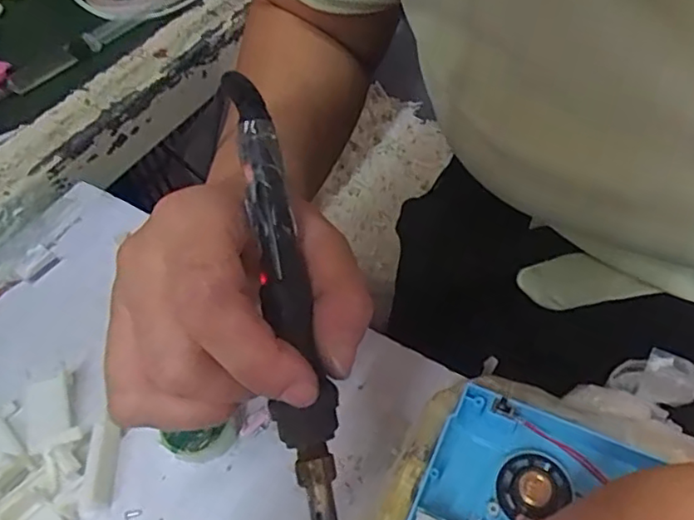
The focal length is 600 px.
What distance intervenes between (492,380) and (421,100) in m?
0.93

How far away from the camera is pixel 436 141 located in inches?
43.63

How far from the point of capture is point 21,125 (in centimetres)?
42.7

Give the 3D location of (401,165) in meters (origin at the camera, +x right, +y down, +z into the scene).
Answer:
(0.102, -0.173, 1.093)

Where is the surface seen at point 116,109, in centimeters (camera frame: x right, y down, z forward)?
(-15.7, -10.4, 42.5)

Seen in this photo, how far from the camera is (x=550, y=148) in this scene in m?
0.26

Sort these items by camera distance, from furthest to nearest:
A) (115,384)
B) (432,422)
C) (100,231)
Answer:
(100,231), (432,422), (115,384)

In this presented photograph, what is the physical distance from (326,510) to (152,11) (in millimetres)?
446

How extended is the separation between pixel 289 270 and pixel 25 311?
20.6 cm

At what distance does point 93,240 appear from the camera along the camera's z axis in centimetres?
37.9

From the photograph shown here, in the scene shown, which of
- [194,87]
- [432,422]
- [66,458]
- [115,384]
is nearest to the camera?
[115,384]

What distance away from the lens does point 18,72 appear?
0.47 meters

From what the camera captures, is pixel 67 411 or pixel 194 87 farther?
pixel 194 87

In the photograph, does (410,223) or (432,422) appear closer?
(432,422)

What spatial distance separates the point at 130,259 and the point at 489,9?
166mm

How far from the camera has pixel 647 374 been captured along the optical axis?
253mm

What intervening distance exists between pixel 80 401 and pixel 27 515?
55 mm

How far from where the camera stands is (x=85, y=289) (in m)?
0.35

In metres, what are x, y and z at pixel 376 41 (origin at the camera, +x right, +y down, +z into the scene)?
(0.022, -0.154, 0.417)

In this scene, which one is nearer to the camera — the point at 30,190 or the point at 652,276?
the point at 652,276

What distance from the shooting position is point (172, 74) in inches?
17.81

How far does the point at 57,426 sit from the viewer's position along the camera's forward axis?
299 millimetres

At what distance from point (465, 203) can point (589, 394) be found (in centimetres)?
19.2
